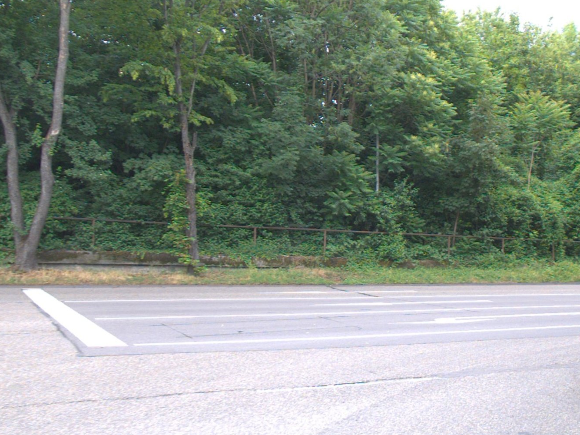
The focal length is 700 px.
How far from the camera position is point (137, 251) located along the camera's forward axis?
68.7ft

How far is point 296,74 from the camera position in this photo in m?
23.7

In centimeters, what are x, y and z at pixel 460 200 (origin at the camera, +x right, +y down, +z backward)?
(622, -59, -2539)

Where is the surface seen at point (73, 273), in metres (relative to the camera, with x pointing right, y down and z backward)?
(-6.03, 1.49, -19.77)

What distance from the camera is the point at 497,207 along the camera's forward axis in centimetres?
2647

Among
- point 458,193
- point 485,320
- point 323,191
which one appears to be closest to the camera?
point 485,320

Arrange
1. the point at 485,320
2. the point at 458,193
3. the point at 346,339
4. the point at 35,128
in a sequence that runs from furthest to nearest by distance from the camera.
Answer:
the point at 458,193 → the point at 35,128 → the point at 485,320 → the point at 346,339

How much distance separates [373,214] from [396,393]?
17.9 metres

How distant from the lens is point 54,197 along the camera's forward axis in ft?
66.5

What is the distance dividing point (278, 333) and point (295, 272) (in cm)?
1080

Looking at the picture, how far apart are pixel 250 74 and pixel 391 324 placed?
1354cm

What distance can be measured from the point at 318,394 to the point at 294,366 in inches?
56.2

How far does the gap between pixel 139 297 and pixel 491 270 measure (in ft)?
44.2

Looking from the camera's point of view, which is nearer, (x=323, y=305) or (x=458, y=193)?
(x=323, y=305)

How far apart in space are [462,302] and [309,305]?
396 cm

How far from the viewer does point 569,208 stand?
2772 cm

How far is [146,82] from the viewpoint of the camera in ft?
75.7

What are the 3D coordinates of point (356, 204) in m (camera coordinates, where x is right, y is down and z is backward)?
(2.26, -0.42, -24.01)

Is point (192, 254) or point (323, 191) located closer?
point (192, 254)

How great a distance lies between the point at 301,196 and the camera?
23602 millimetres

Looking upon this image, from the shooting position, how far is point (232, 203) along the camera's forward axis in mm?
22414

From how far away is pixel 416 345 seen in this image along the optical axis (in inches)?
395

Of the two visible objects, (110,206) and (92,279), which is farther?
(110,206)
